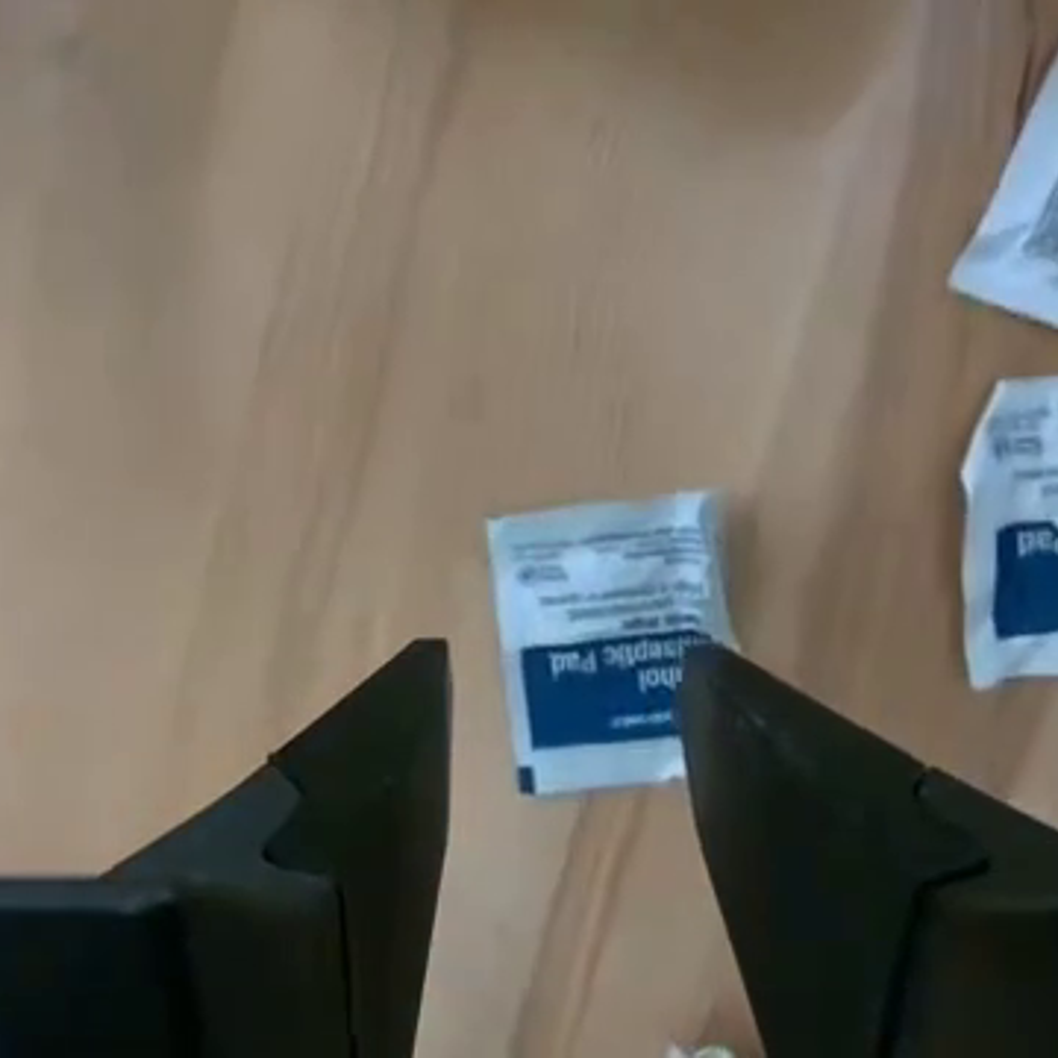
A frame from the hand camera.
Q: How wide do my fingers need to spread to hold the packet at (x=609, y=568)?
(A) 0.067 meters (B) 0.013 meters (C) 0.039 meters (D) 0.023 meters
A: C
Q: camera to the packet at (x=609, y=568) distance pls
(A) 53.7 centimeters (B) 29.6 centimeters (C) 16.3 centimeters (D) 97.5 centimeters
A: C
